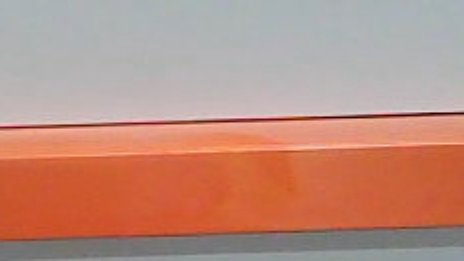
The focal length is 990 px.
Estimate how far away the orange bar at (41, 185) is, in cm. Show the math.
Physical size ~ 2.7 cm
Edges: (39, 128), (43, 237)
Size in the image = sqrt((43 - 39)**2 + (237 - 128)**2) = 109 px
Distance = focal length * physical size / size in the image = 990 * 2.7 / 109 = 24.5 cm
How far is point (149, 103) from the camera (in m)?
0.245
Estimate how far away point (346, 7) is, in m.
0.237
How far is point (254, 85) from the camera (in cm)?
24.3
